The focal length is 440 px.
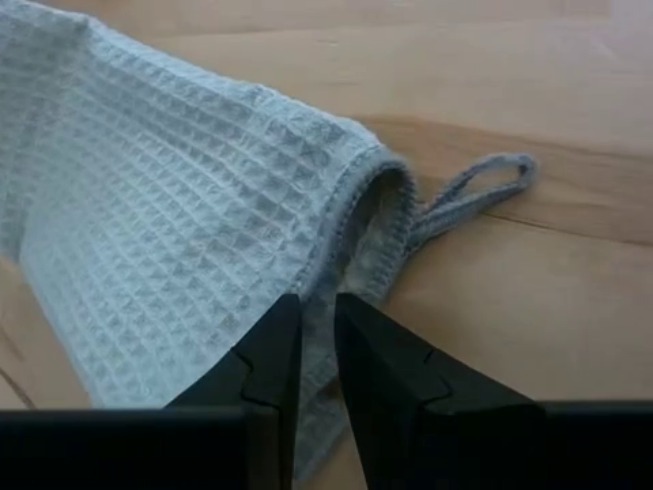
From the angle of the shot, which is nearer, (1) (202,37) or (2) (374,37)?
(2) (374,37)

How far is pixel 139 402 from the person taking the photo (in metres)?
0.131

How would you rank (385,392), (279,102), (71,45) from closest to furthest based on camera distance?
(385,392)
(279,102)
(71,45)

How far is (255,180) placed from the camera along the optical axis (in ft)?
0.416

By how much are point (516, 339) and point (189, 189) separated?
0.103 metres

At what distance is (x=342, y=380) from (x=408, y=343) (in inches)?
0.98

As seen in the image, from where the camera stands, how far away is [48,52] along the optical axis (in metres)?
0.156

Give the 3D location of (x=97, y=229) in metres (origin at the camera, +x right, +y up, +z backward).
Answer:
(-0.087, 0.006, -0.161)

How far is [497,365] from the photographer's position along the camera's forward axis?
95 millimetres

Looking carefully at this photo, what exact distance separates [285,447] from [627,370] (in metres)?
0.064

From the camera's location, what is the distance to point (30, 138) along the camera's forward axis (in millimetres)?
167

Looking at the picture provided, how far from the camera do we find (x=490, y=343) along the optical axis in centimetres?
9.7

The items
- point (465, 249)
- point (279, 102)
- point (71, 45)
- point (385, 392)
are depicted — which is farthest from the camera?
point (71, 45)

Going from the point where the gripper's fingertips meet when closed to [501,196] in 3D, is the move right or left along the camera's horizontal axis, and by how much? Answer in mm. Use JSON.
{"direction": "right", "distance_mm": 39}

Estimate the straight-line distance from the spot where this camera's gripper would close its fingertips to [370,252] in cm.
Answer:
2.0

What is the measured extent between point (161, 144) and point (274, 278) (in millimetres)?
71

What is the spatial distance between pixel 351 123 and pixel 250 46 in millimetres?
65

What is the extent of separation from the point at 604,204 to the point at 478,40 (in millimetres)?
51

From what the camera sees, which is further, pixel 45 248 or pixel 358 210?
pixel 45 248

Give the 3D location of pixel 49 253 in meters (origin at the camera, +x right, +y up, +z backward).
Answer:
(-0.112, -0.004, -0.170)

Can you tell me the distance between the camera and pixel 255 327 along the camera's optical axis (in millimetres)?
85

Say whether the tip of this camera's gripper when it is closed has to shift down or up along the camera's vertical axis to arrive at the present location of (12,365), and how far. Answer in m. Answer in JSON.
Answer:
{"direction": "down", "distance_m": 0.036}

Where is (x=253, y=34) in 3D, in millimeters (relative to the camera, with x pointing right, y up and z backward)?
(-26, 75, -156)

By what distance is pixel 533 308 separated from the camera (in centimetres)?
9.5

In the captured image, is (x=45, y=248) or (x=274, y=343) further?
(x=45, y=248)

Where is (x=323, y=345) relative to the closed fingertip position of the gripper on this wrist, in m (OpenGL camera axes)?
(0.000, -0.007, -0.001)

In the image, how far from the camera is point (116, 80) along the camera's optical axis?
6.28 inches
